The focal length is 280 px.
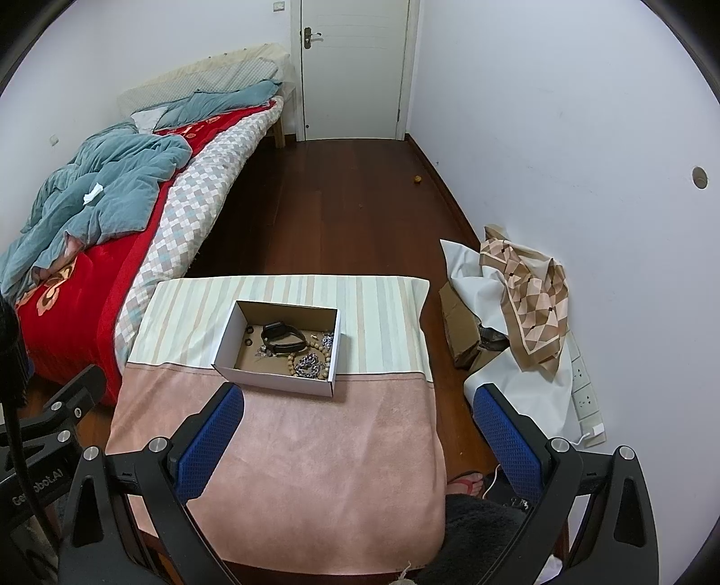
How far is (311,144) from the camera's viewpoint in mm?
2014

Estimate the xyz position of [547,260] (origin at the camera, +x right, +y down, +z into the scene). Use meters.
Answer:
(0.593, -0.143, 0.715)

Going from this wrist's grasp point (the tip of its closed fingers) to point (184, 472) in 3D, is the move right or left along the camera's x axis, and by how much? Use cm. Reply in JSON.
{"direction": "left", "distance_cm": 4.9}

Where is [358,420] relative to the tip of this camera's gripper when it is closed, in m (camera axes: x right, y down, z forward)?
(-0.001, 0.137, 0.267)

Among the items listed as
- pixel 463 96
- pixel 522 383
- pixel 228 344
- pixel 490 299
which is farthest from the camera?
pixel 463 96

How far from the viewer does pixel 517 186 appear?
2.769ft

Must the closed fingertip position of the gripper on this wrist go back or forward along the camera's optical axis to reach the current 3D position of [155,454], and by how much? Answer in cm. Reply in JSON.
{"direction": "back", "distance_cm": 7.4}

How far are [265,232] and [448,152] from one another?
44.69 inches

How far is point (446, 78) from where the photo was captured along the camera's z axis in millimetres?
1156

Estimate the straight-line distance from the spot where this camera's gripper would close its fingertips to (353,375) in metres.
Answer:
0.319

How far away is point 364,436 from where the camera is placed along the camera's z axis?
381 millimetres

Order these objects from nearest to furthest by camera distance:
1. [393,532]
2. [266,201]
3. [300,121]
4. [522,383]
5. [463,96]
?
[393,532], [522,383], [463,96], [266,201], [300,121]

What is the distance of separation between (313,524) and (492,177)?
4.212ft

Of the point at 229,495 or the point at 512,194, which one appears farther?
the point at 512,194

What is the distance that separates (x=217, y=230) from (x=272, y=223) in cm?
31.5

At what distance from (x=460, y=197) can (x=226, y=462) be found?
1.515 metres

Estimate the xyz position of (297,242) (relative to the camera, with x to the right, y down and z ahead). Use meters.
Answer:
(-0.290, -0.300, 1.278)

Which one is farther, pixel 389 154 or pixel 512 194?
pixel 389 154

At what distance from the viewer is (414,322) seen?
1.679 ft

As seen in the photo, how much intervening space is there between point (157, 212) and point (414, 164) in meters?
1.752

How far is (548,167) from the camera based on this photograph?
0.649 m

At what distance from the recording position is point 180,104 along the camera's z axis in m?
1.355

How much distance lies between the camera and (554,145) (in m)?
0.593

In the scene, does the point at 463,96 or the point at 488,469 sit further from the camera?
the point at 463,96

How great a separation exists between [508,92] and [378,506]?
1.300 meters

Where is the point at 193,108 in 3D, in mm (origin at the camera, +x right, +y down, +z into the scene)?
(-1155, -1389, 1318)
